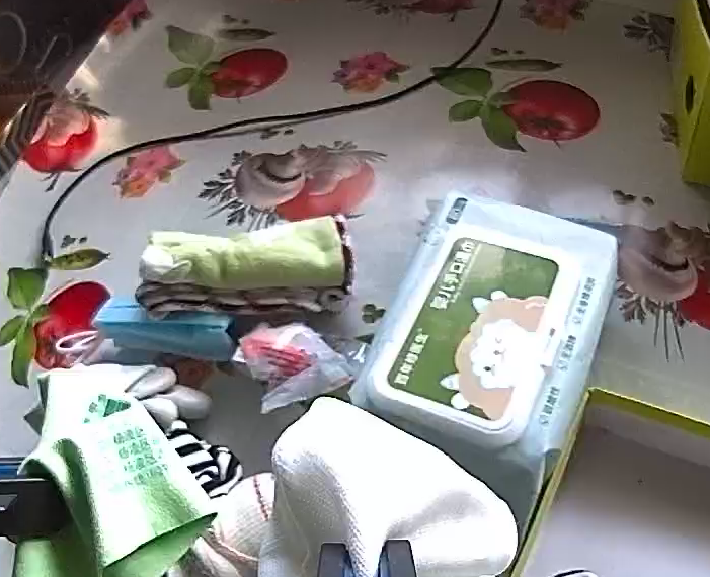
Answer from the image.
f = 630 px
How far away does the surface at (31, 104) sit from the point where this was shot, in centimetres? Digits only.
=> 53.5
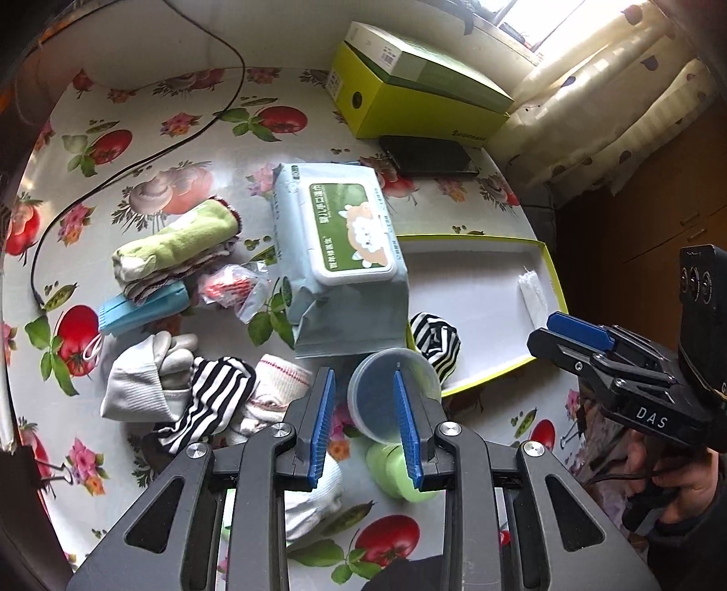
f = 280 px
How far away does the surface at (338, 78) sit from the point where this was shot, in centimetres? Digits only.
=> 31.4
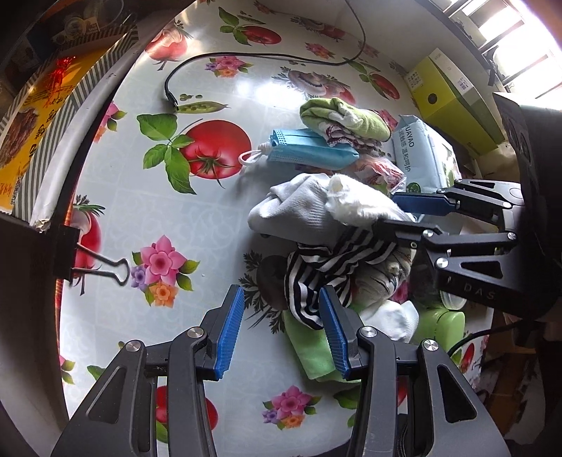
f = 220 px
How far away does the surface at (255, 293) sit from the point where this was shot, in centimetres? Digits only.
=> 17.6
